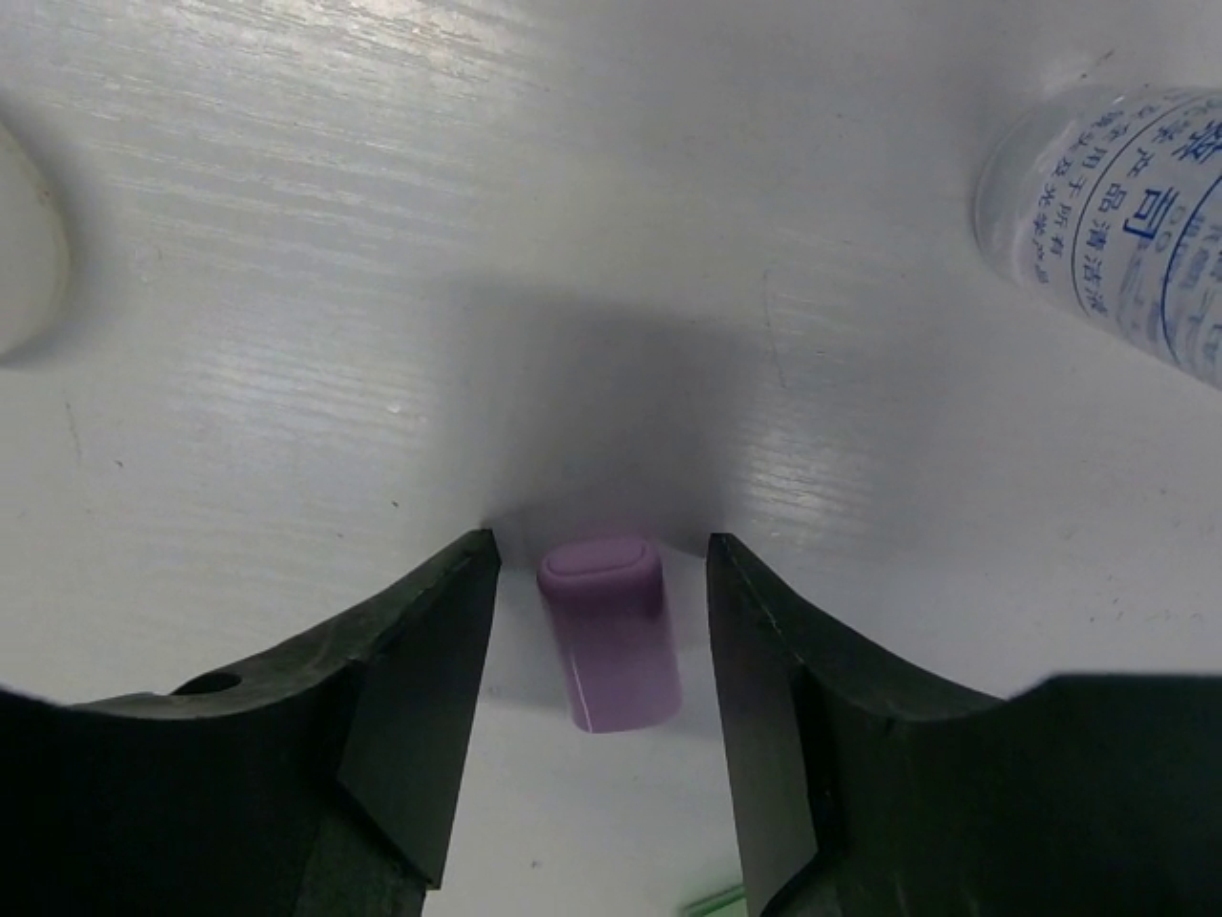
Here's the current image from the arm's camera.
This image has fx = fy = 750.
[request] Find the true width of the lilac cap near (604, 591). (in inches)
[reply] 0.8 inches
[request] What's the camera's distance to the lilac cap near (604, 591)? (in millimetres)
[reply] 135 millimetres
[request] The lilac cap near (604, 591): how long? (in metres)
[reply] 0.038 metres
